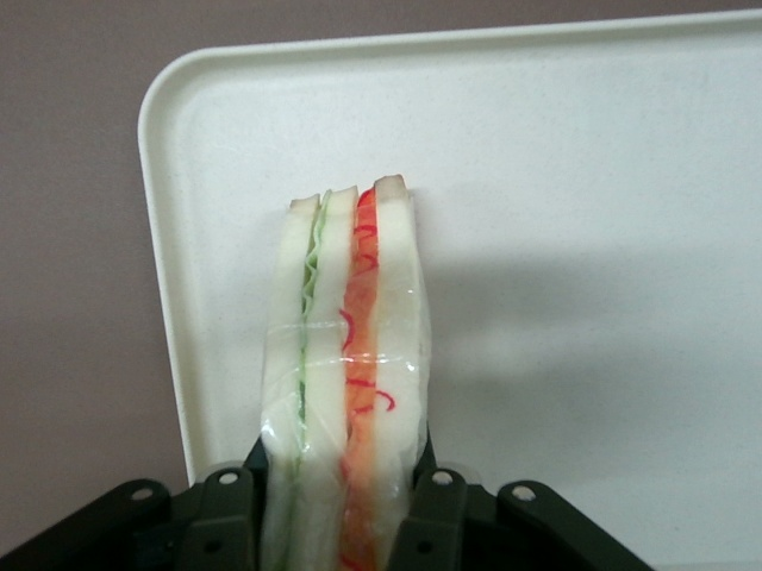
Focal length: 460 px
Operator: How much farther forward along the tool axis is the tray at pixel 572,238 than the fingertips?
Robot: 1.8 inches
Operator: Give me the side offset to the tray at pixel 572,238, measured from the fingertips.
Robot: 3.7 inches right
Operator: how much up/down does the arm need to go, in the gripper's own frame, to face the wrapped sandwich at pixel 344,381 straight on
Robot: 1.3 inches up
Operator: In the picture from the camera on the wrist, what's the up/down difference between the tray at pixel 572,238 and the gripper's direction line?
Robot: 2.7 inches up
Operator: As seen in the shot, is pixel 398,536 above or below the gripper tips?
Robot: below
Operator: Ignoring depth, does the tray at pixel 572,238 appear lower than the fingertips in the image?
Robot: no
